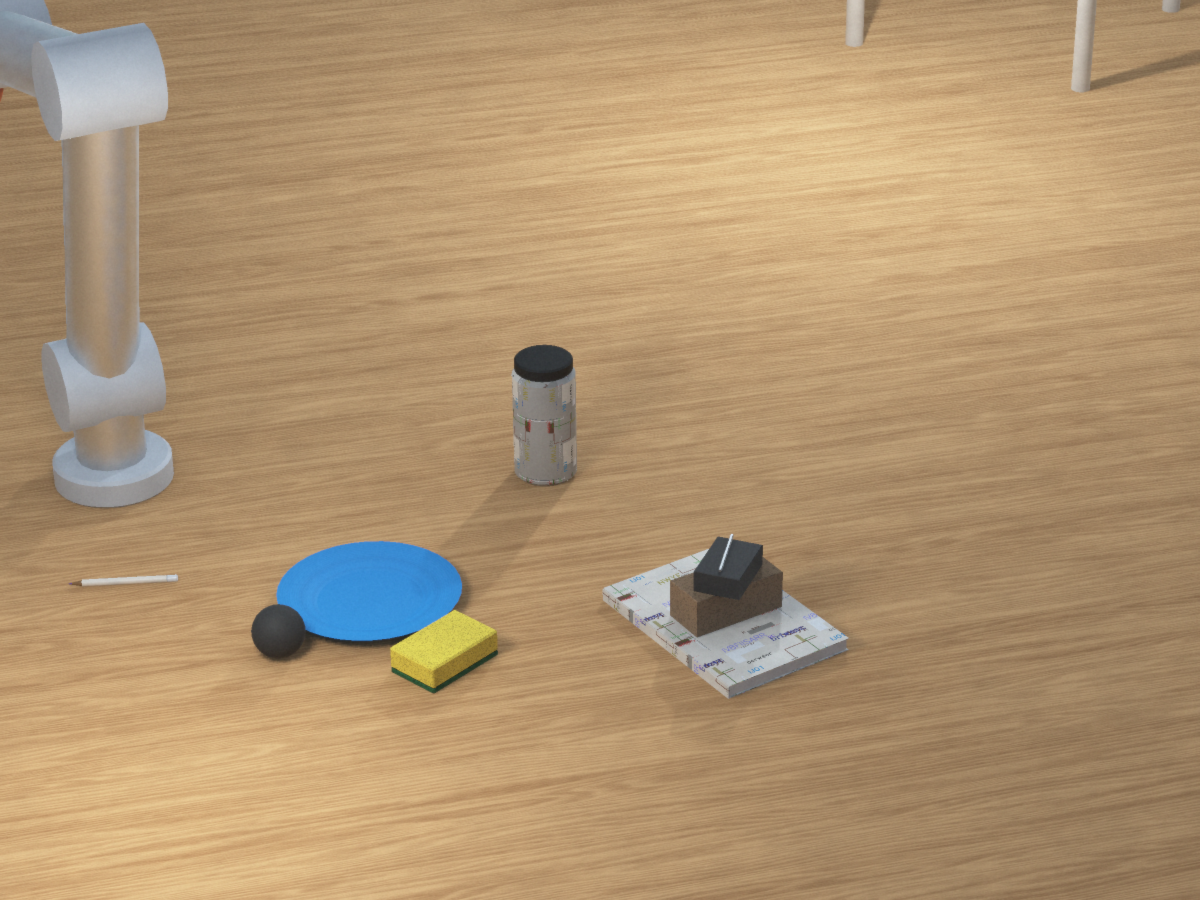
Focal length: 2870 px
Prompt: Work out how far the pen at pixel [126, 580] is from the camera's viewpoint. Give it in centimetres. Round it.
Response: roughly 314 cm

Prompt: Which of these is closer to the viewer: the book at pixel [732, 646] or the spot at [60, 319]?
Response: the book at pixel [732, 646]

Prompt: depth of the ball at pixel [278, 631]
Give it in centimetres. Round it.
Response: roughly 298 cm

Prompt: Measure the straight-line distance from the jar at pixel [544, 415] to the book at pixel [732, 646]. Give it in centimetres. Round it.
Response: roughly 42 cm

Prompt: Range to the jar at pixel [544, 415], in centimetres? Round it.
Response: roughly 327 cm

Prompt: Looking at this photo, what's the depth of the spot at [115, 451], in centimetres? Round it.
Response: roughly 328 cm

